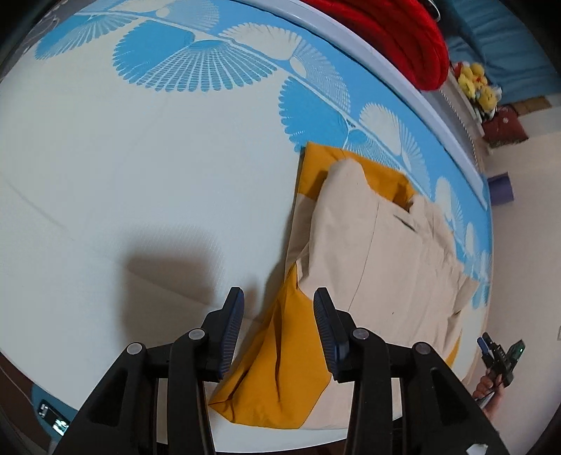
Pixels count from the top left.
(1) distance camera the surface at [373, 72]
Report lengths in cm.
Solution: ~41.7 centimeters.
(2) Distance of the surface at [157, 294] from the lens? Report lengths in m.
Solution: ~0.193 meters.
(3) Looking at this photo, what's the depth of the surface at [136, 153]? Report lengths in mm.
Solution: ~195 millimeters.
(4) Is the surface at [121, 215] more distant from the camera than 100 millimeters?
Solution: Yes.
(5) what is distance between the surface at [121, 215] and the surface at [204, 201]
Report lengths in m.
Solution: ~0.097 meters.
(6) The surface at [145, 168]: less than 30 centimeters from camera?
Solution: Yes.
